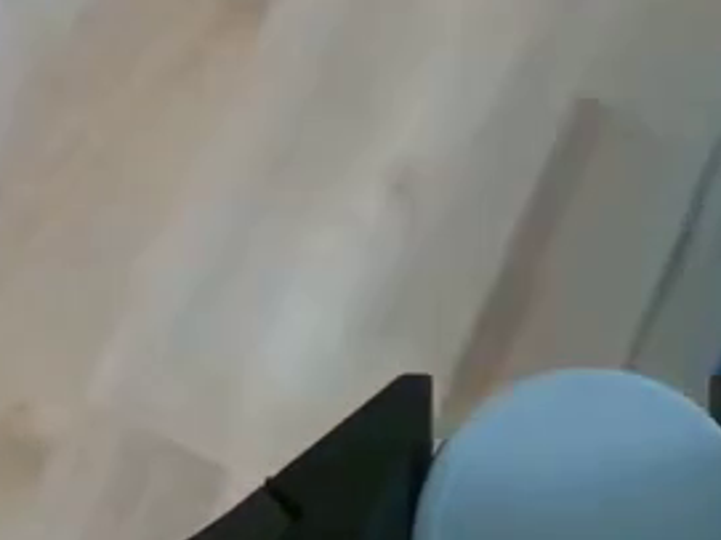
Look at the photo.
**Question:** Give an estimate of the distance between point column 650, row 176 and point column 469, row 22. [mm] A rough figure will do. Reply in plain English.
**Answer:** ~69 mm

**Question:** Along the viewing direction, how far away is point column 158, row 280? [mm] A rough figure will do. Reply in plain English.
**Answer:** It's about 244 mm away.

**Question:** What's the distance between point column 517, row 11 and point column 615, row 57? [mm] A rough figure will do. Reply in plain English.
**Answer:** Roughly 32 mm.

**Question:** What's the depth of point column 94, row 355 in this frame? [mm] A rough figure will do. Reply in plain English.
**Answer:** That's 243 mm.

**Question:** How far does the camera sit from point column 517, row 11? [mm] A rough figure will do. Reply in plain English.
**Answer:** Estimated at 248 mm.

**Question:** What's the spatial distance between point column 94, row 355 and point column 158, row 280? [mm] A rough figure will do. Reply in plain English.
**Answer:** Somewhere around 25 mm.

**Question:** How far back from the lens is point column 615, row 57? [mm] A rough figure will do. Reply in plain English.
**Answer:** Close to 245 mm.

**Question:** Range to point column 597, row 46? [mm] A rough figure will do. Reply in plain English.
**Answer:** Around 246 mm.

